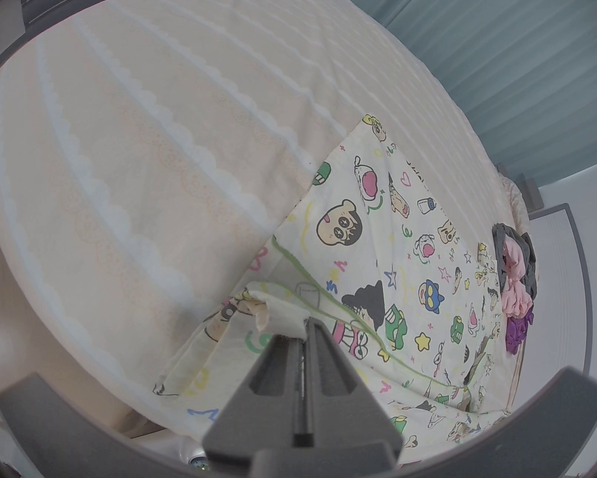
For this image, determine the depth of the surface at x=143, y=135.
11.3 cm
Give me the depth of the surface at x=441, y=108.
49.3 cm
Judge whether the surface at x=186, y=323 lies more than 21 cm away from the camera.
nope
